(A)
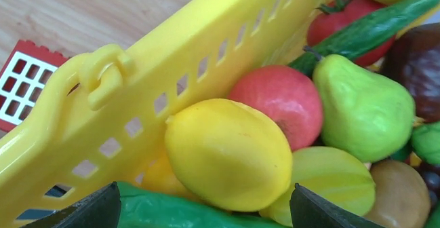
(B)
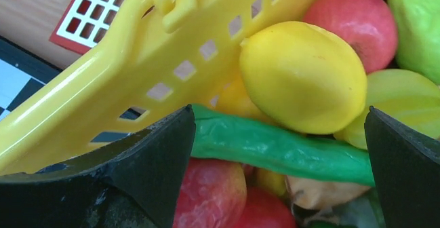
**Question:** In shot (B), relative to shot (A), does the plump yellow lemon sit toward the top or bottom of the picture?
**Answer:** top

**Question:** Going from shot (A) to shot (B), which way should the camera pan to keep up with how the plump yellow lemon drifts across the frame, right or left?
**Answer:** right

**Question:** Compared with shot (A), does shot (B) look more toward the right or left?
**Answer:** left

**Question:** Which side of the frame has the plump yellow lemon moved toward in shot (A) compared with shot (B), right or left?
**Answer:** left

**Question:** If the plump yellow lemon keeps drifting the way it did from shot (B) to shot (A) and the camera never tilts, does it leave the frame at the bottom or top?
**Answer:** bottom

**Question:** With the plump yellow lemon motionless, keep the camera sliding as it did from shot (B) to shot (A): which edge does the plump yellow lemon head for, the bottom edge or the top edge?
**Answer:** the bottom edge

